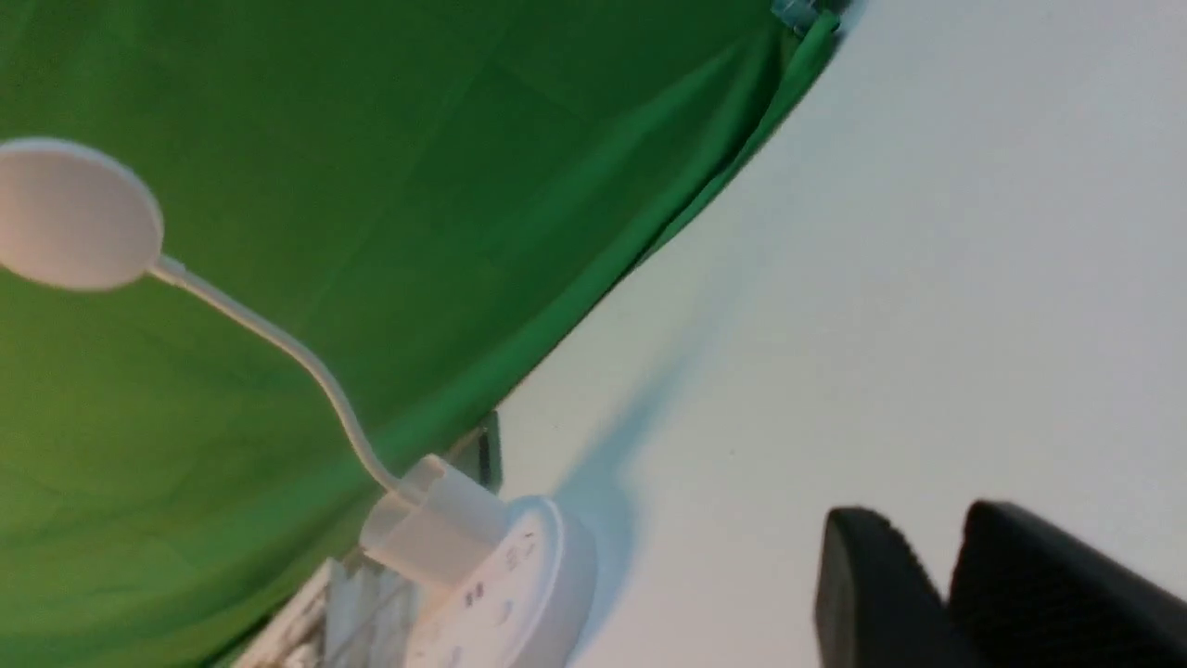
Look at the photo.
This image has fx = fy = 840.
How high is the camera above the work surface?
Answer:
~25.4 cm
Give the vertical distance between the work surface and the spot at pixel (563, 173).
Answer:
~9.3 cm
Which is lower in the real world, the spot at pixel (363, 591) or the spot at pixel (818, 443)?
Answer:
The spot at pixel (818, 443)
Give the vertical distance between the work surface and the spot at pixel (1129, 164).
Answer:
~0.0 cm
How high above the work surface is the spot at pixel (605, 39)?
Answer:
~13.4 cm
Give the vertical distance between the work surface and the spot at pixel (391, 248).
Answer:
~15.6 cm
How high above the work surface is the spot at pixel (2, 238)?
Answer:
~32.3 cm
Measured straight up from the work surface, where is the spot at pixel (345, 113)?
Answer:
~23.7 cm
